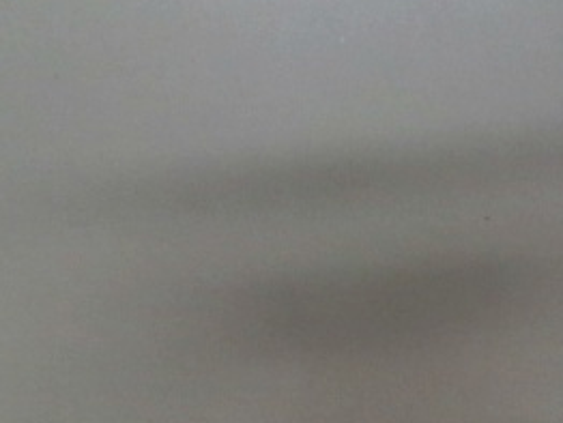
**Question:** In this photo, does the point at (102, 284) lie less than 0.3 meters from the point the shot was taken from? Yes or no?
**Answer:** no

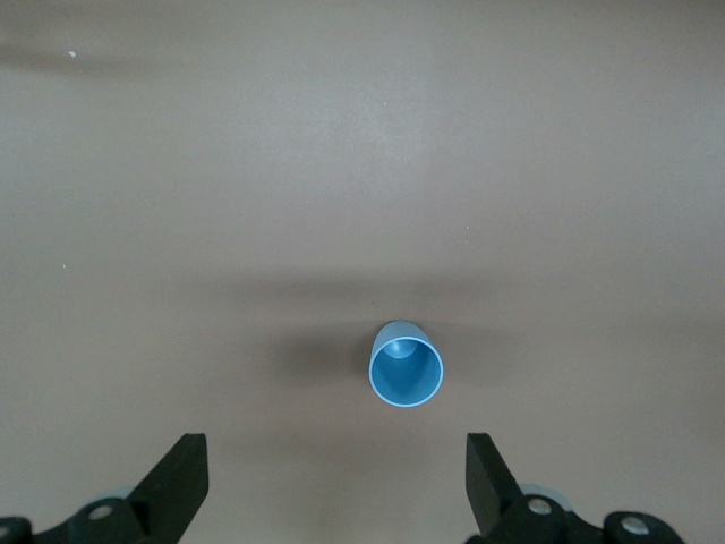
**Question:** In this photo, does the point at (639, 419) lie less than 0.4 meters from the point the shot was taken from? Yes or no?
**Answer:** no

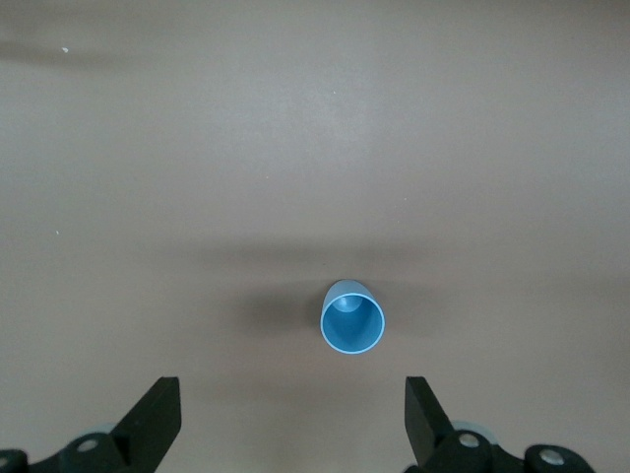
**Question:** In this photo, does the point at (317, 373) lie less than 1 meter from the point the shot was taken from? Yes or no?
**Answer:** yes

